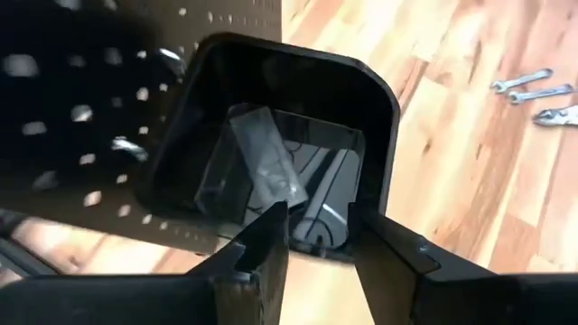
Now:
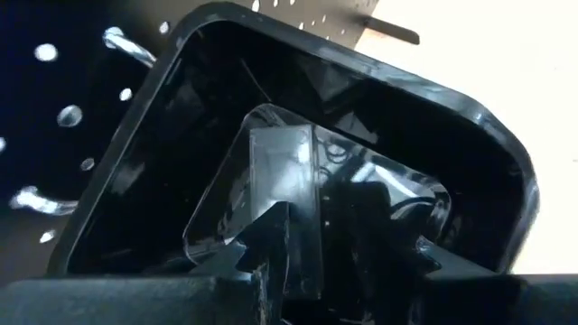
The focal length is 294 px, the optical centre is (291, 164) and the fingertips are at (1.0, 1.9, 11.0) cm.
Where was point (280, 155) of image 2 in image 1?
[254, 129]
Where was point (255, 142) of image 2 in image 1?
[235, 125]
